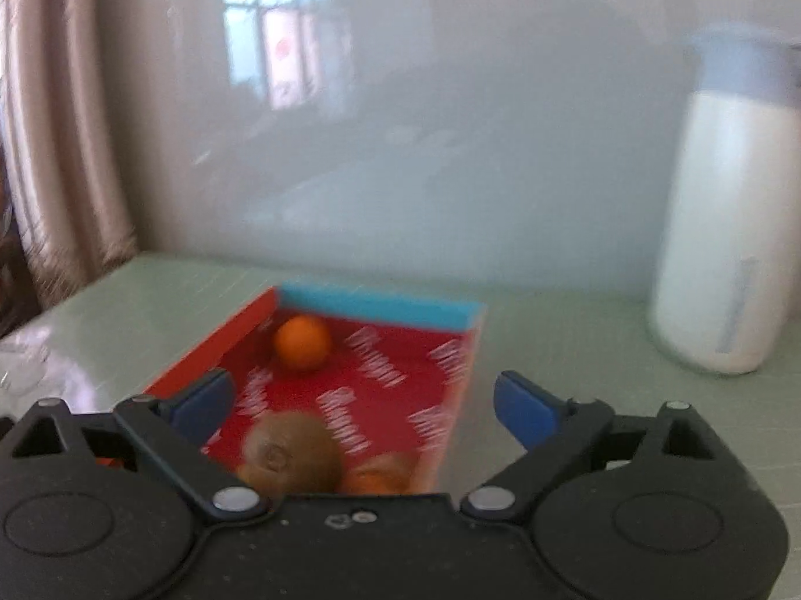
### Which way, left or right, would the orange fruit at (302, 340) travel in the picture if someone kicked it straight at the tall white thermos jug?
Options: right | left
right

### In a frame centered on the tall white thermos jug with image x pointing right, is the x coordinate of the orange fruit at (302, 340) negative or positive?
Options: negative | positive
negative

